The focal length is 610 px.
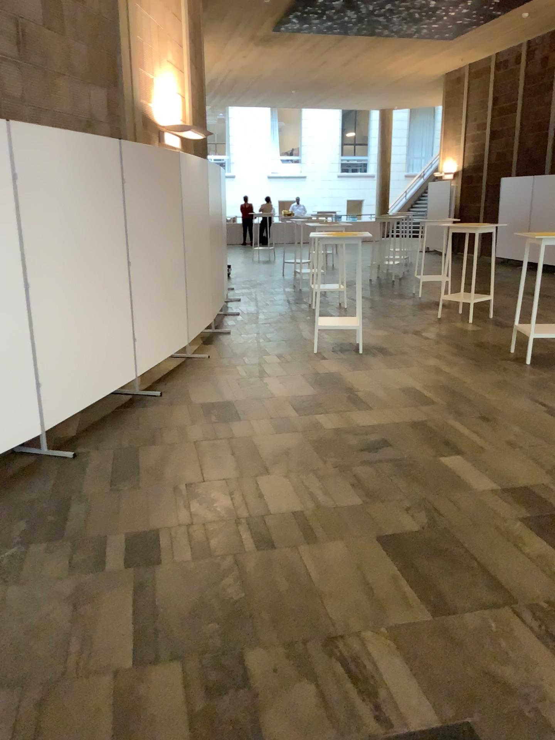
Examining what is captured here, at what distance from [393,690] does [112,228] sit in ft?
11.8

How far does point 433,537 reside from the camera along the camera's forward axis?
2830 mm

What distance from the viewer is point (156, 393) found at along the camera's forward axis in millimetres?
4996

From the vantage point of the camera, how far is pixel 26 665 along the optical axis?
210cm

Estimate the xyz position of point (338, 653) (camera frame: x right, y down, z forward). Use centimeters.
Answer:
(21, 98, 212)

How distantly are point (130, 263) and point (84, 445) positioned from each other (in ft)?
5.07

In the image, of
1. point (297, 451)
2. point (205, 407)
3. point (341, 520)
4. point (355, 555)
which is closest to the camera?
point (355, 555)

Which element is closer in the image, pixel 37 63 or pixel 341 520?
pixel 341 520

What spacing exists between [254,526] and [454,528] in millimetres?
945

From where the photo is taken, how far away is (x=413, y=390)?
497cm

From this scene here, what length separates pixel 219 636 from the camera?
2211 millimetres

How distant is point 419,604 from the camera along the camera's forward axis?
93.4 inches

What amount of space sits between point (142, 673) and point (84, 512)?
1.23 metres

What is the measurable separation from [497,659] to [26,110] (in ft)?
12.5

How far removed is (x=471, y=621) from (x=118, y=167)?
376 cm

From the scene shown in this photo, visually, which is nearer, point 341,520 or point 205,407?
point 341,520

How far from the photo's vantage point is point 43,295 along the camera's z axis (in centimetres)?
366

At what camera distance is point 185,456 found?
148 inches

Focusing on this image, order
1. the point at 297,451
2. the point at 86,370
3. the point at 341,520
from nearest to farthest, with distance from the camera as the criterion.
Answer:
the point at 341,520 < the point at 297,451 < the point at 86,370

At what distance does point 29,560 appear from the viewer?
270cm

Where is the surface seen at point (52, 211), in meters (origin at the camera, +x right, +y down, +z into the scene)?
(-1.37, -0.95, 3.70)

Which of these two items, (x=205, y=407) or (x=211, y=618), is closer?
(x=211, y=618)

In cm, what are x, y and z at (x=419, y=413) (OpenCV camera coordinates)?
(102, 33, 447)
